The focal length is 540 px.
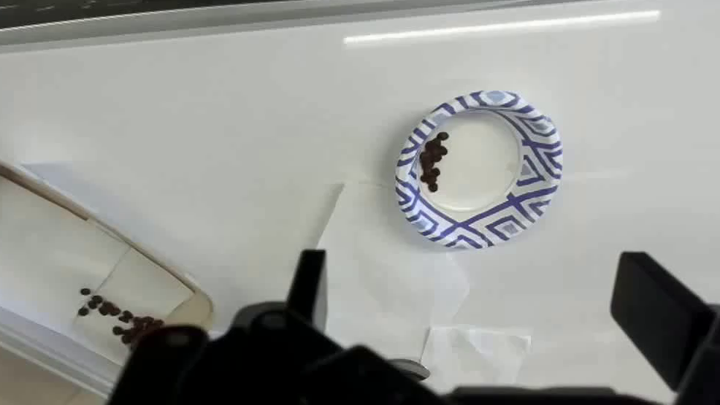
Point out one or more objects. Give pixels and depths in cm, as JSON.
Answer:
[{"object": "bowl", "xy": [482, 168], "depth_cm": 50.6}]

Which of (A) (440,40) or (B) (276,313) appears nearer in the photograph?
(B) (276,313)

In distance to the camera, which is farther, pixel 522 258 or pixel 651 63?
pixel 522 258

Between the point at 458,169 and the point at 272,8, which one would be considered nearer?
the point at 272,8

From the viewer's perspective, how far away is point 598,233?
1.823ft

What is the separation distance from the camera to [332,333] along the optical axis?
0.579 m

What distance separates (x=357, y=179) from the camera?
1.646 ft

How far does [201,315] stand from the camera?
515 mm

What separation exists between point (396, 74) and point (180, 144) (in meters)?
0.196

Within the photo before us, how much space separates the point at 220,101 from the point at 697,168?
46.3cm

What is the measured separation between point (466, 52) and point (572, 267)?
0.881 ft

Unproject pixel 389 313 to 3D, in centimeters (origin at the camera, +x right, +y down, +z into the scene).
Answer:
(3.2, 12.0, 57.5)

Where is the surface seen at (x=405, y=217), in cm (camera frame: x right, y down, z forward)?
(4.5, 1.5, 52.4)

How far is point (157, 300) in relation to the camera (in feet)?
1.745

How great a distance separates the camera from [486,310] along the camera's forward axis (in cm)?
58.8

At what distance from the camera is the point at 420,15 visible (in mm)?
443

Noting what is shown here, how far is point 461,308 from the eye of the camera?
0.583 metres

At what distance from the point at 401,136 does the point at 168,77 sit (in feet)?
0.668
